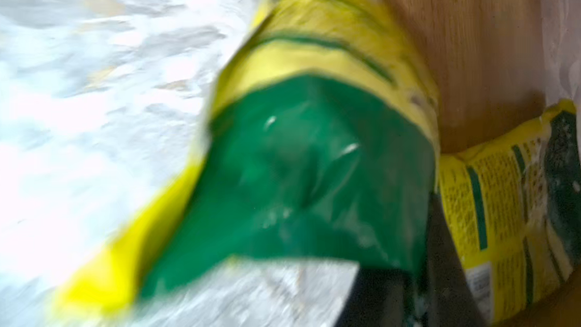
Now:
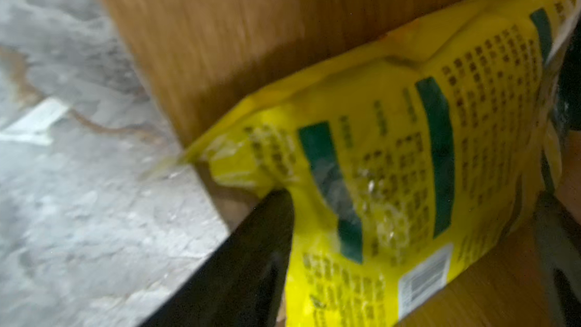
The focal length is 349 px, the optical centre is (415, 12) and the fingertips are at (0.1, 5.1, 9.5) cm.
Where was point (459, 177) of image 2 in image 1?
[487, 214]
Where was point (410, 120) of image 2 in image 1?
[463, 177]
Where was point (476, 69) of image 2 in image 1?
[488, 164]
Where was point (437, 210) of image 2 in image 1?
[479, 229]
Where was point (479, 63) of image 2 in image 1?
[489, 162]
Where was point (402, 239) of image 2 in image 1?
[464, 236]
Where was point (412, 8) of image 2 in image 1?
[469, 147]
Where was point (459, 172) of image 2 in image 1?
[486, 211]
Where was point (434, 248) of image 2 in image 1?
[481, 260]
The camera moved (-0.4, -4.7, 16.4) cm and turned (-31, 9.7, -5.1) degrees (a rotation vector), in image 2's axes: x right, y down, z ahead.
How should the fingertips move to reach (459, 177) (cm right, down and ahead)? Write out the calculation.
Same point in image 1: (487, 214)
Lens distortion: small, but non-square pixels can throw off triangulation
Estimated depth ≈ 8.9 cm
Right of the camera ≈ 1.1 cm
Down from the camera ≈ 4.0 cm
From the fingertips = (right, down, depth) − fingertips = (1.1, 4.0, 8.9) − (0.1, 5.1, 9.5) = (1.0, -1.1, -0.6) cm
Between the fingers? maybe
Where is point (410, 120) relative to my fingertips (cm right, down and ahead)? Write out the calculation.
Same point in image 1: (463, 177)
Lens distortion: small, but non-square pixels can throw off triangulation
Estimated depth ≈ 7.6 cm
Right of the camera = (x − centre x) × depth ÷ focal length = (410 − 415) × 7.6 ÷ 349 = -0.1 cm
Down from the camera = (y − centre y) × depth ÷ focal length = (120 − 12) × 7.6 ÷ 349 = 2.4 cm
From the fingertips = (right, down, depth) − fingertips = (-0.1, 2.4, 7.6) − (0.1, 5.1, 9.5) = (-0.2, -2.7, -1.9) cm
Between the fingers? no
